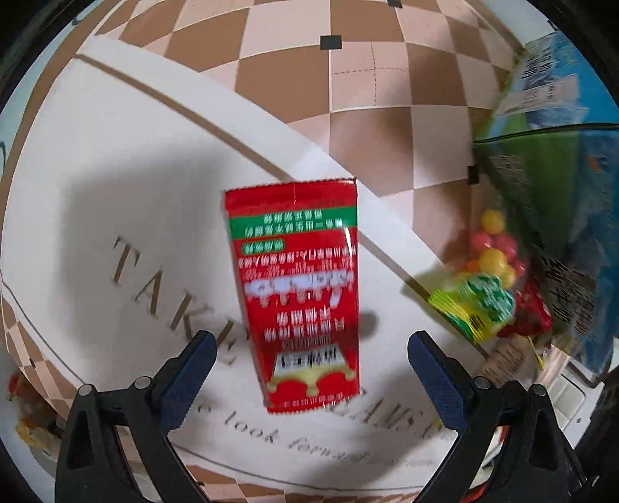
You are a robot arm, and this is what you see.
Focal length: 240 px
**Question:** Tell me if the red packet near 293,235 would slide into a 8 centimeters opening without touching the sides.
**Answer:** yes

